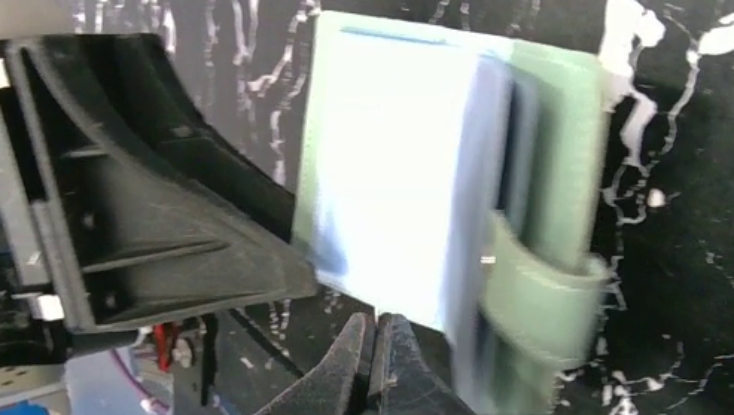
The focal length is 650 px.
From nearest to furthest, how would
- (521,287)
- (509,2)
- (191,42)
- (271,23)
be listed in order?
(521,287) → (509,2) → (271,23) → (191,42)

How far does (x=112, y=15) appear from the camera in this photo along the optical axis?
0.470 m

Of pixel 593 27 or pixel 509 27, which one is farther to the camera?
pixel 509 27

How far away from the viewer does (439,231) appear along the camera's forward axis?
22.5 centimetres

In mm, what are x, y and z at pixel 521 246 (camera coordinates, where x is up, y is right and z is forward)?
(-11, 44, 179)

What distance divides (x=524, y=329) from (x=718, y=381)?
0.166 feet

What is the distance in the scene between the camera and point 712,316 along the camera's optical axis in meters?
0.156

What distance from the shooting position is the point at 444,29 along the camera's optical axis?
0.723 ft

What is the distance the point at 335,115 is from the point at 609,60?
101 millimetres

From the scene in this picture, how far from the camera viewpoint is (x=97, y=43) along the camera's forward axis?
9.71 inches

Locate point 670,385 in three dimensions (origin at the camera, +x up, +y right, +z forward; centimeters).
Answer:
(-4.8, 8.3, 16.7)

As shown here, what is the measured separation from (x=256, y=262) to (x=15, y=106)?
9.5cm

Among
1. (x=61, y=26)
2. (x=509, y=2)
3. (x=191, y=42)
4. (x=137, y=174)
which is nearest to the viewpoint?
(x=509, y=2)

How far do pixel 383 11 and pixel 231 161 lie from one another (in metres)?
0.083

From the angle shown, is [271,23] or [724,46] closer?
[724,46]

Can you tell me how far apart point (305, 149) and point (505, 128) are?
8.5cm

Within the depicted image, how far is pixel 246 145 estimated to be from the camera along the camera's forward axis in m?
0.340

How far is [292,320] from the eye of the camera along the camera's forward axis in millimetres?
323

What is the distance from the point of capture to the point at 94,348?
44.1cm

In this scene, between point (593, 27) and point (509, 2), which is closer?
point (593, 27)

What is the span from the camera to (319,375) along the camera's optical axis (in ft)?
0.335

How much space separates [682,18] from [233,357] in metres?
0.317

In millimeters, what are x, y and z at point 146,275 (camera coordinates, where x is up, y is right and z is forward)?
(-26, -81, 243)
